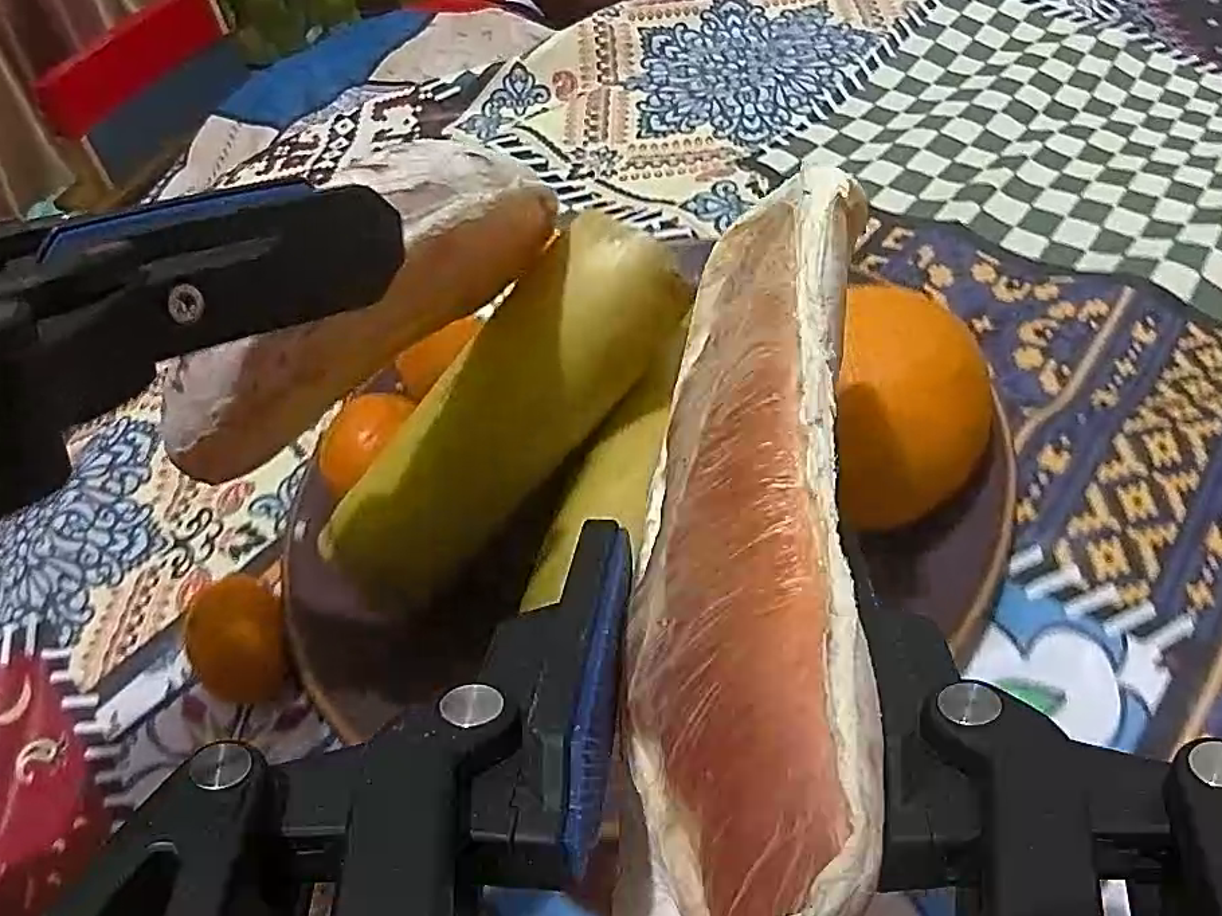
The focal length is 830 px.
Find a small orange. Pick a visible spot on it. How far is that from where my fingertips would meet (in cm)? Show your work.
Where the fingertips would meet: pixel (715, 577), depth ≈ 12.9 cm
Small orange: pixel (915, 394), depth ≈ 17.2 cm
Ahead = object depth − fingertip depth = 17.2 − 12.9 = 4.3 cm
Right of the fingertips ≈ 4.2 cm
Down from the fingertips ≈ -2.7 cm
Total distance = √(ahead² + right² + down²) = √(4.3² + 4.2² + (-2.7)²) = 6.6 cm
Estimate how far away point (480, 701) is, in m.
0.077
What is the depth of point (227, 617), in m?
0.177
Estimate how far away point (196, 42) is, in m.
0.928
